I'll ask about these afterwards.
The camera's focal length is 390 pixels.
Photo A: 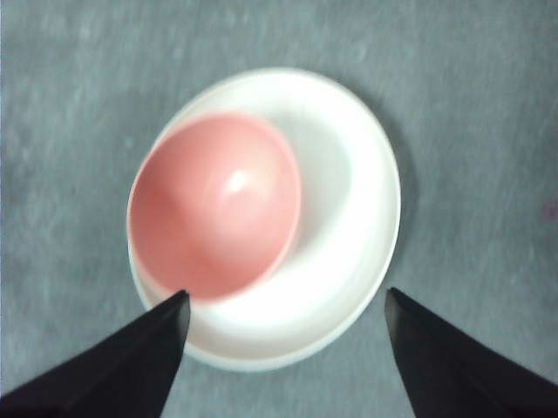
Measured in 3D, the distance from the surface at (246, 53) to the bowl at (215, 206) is fourteen centimetres.
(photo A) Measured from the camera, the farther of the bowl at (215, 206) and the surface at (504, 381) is the bowl at (215, 206).
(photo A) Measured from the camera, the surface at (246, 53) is thirty-four centimetres away.
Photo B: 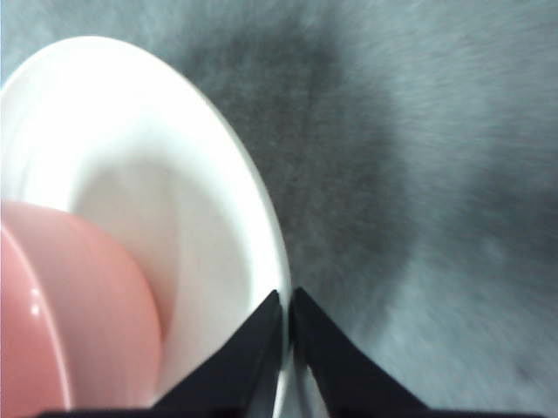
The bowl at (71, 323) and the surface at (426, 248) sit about twelve centimetres from each other.
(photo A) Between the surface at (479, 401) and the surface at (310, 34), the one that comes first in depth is the surface at (479, 401).
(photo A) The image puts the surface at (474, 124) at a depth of twenty-six centimetres.
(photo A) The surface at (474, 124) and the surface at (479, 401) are twenty-three centimetres apart.
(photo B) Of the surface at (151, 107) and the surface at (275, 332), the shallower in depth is the surface at (275, 332).
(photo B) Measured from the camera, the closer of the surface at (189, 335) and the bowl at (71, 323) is the bowl at (71, 323).
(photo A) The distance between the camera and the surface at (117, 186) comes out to thirty-five centimetres.
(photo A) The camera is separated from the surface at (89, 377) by eight centimetres.
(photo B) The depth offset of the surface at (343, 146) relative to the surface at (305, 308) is six centimetres.
